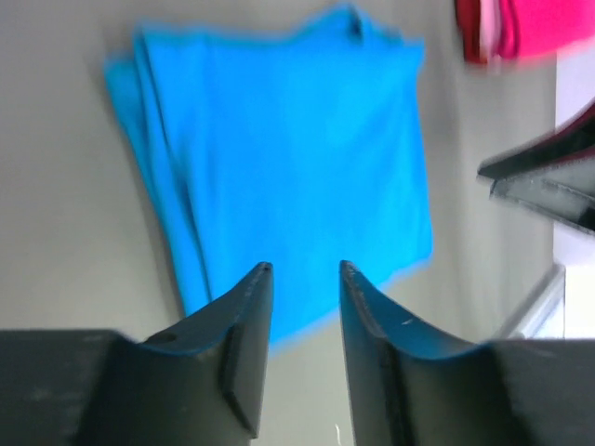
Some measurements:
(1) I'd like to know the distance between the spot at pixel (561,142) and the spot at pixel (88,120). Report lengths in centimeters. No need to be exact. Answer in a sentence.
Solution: The direct distance between the spot at pixel (561,142) and the spot at pixel (88,120) works out to 33 centimeters.
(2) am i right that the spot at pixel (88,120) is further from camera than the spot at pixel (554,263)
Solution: No.
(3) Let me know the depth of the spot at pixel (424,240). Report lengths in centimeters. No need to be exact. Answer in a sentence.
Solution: The distance from the camera to the spot at pixel (424,240) is 34 centimeters.
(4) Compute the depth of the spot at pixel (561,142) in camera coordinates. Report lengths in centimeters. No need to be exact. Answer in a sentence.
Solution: In camera coordinates, the spot at pixel (561,142) has a depth of 29 centimeters.
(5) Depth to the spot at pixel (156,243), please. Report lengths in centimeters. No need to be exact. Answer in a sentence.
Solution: The spot at pixel (156,243) lies at roughly 22 centimeters from the camera.
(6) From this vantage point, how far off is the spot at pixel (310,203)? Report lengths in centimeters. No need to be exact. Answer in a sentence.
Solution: The depth of the spot at pixel (310,203) is 25 centimeters.
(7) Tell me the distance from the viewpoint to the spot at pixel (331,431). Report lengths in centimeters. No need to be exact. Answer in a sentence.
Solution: Seen from the camera, the spot at pixel (331,431) lies at a depth of 35 centimeters.
